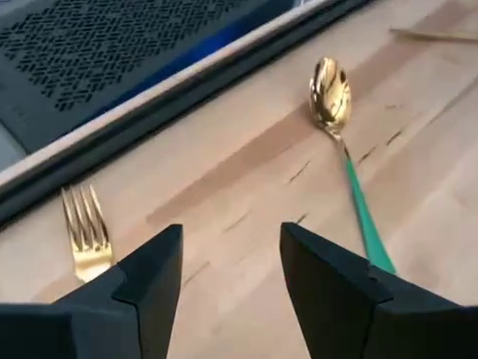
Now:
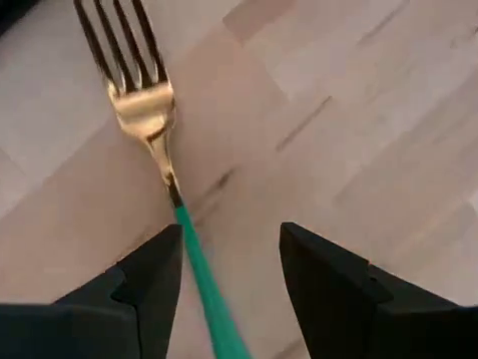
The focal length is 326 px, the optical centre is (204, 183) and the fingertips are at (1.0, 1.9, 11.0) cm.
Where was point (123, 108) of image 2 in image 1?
[80, 262]
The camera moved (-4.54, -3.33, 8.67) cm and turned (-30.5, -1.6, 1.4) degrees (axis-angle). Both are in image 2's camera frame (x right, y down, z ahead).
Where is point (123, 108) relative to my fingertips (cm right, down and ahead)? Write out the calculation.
Match in image 1: (80, 262)
Lens distortion: small
With the camera's turn undone = (80, 262) rotated by (30.5, 1.6, -1.4) degrees = (89, 87)
Disparity in x = 89 - 123 = -34 px
Pixels from centre = 89 - 204 = -115 px
Depth = (focal length * move right - pixels from centre * move ahead) / disparity = (326 * (-4.54) - (-115) * 8.67) / (-34) = (-1480.04 - (-997.05)) / (-34) = -482.99 / (-34) = 14.2 cm
Right of the camera = (x - centre x) * depth / focal length = (123 - 204) * 14.2 / 326 = -3.5 cm
Down from the camera = (y - centre y) * depth / focal length = (108 - 183) * 14.2 / 326 = -3.3 cm
From the fingertips = (right, down, depth) - fingertips = (-3.5, -3.3, 14.2) - (1.0, 1.9, 11.0) = (-4.5, -5.2, 3.2) cm
Would closing now pinch that exact spot? no
